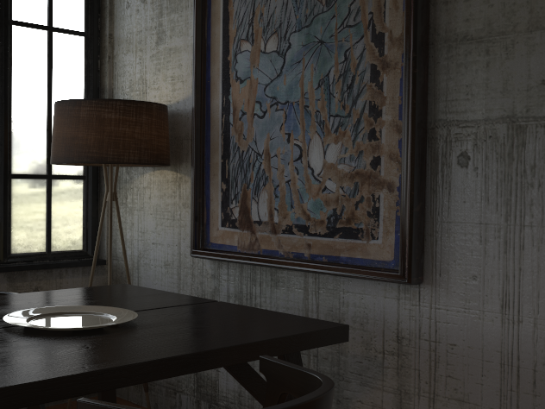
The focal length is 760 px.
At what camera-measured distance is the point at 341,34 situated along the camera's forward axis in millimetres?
3958

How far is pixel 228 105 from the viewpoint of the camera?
15.0 feet

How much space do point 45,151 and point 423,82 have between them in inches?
113

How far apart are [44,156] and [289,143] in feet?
6.60

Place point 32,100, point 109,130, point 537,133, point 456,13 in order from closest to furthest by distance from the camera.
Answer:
point 537,133 → point 456,13 → point 109,130 → point 32,100

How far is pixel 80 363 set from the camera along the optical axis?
7.73 ft

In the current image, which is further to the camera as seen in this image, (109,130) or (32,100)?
(32,100)

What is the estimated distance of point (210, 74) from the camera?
4.69 meters

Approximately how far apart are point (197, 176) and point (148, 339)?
2.08m

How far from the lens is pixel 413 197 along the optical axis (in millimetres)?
3590

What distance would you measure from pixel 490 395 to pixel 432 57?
1.58 metres

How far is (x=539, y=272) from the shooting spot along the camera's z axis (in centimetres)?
328

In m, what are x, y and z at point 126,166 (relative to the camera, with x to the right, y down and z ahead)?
(-1.05, -0.27, 5.45)

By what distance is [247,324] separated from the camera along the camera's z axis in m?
3.07

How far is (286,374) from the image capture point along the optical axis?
96.8 inches

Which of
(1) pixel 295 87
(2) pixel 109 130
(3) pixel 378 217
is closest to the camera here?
(3) pixel 378 217

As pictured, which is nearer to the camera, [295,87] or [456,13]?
[456,13]

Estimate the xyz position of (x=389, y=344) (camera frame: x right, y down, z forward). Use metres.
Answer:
(0.58, 0.70, 3.83)

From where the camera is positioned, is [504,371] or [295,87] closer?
[504,371]

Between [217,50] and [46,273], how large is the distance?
77.3 inches

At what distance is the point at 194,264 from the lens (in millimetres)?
4912

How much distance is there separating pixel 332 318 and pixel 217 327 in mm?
1224

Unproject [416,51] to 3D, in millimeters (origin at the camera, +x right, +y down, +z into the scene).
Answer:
(671, -711, 3574)
